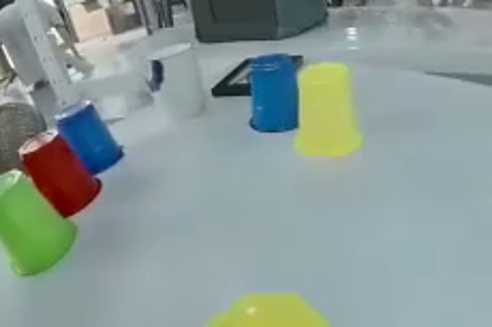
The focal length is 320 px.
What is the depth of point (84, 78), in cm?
75.1
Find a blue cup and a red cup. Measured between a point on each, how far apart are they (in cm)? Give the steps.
Blue cup: at (270, 71), depth ≈ 33.4 cm
Red cup: at (52, 163), depth ≈ 28.7 cm
Gap across the image ≈ 24.3 cm
Depth gap = 33.4 - 28.7 = 4.7 cm
Straight-line distance = sqrt(gap across the image^2 + depth gap^2) = sqrt(24.3^2 + 4.7^2) = 24.8 cm
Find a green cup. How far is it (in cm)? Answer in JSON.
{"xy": [33, 231], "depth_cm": 24.2}
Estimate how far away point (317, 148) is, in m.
0.315
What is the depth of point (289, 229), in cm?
24.9
